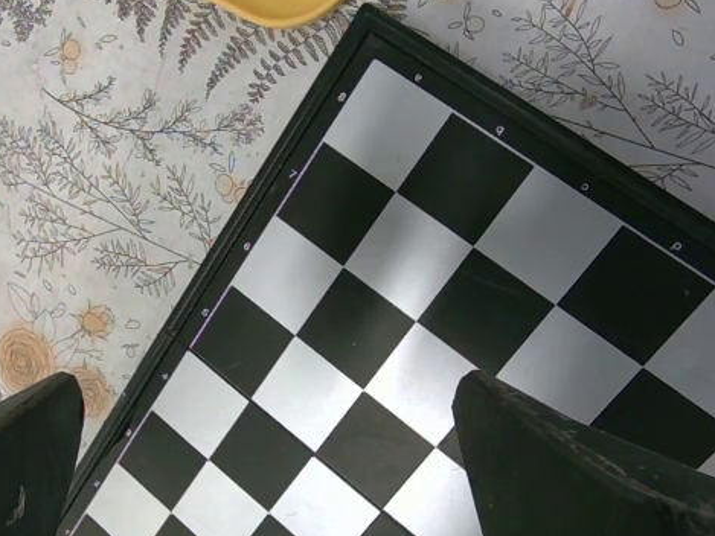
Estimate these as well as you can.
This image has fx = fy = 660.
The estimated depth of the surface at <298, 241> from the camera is 27 cm.
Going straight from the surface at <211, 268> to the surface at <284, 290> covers 3 cm.
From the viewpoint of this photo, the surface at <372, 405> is 27 cm away.
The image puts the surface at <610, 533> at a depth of 9 cm.
